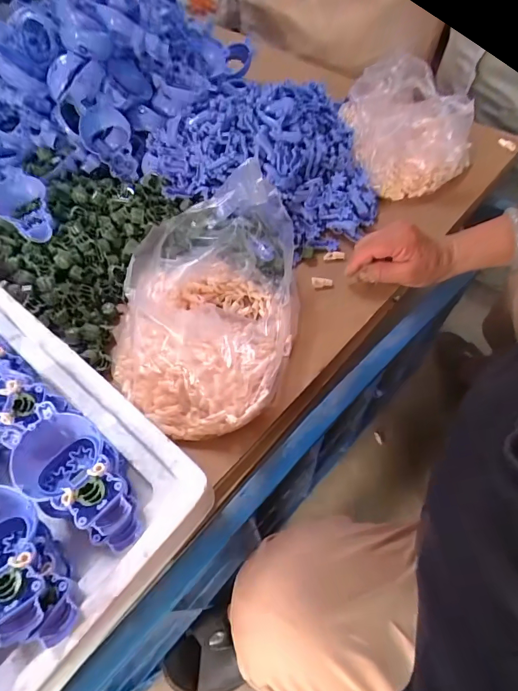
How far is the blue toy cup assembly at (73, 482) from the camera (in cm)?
28.3
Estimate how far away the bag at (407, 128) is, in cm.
51.6
